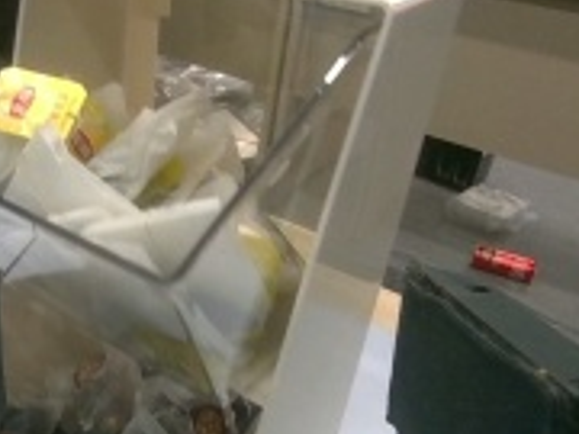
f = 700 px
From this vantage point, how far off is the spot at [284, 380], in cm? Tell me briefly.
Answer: The camera is 24 cm from the spot at [284, 380].
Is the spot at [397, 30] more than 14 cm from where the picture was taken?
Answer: yes
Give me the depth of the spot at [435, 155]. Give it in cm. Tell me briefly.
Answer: Roughly 223 cm from the viewpoint.
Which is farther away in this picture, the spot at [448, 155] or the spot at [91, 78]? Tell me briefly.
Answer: the spot at [448, 155]
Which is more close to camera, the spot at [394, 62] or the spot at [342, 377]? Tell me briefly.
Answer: The closer one is the spot at [394, 62].
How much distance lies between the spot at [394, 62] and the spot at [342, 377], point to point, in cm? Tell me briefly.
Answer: Around 15 cm.
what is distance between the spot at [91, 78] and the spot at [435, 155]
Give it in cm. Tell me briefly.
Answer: ~201 cm
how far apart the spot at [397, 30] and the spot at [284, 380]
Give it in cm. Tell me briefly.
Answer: roughly 11 cm
